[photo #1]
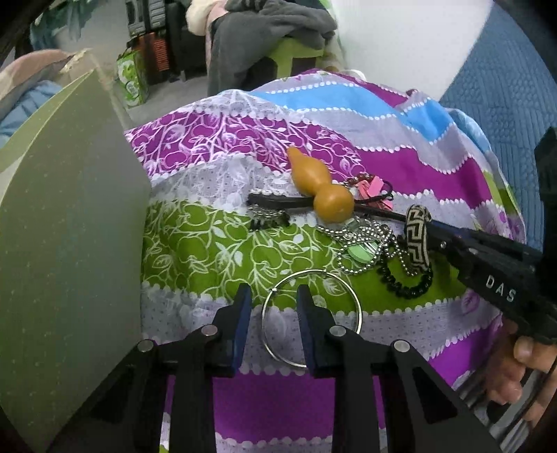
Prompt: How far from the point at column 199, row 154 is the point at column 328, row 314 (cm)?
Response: Approx. 15.5cm

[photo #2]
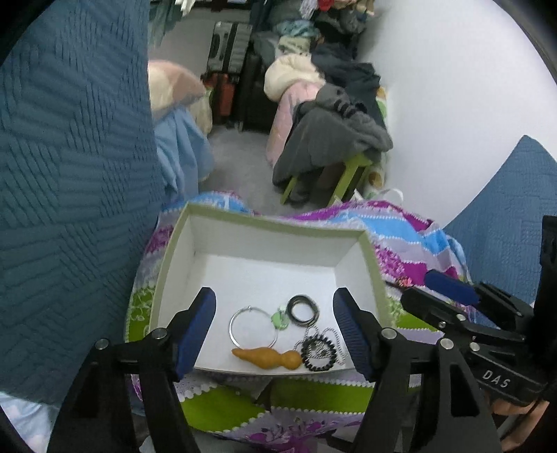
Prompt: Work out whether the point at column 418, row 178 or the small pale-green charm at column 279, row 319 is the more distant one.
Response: The point at column 418, row 178

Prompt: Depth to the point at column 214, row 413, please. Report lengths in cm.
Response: Approx. 12.8cm

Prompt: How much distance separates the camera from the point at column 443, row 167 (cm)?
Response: Approx. 56.1cm

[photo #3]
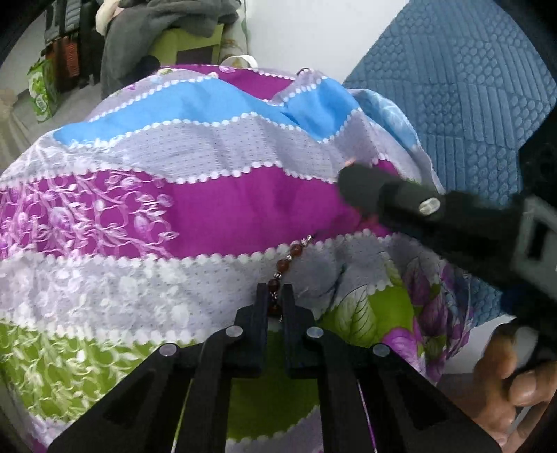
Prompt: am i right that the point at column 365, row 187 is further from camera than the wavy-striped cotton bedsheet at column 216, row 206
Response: No

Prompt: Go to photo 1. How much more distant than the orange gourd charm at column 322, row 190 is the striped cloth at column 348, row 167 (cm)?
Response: Approx. 5.1cm

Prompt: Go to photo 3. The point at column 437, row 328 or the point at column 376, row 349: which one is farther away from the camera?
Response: The point at column 437, row 328

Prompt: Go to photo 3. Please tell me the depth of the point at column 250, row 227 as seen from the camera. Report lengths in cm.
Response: Approx. 13.8cm

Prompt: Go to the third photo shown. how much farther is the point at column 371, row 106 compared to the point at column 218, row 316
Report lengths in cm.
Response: Approx. 6.5cm

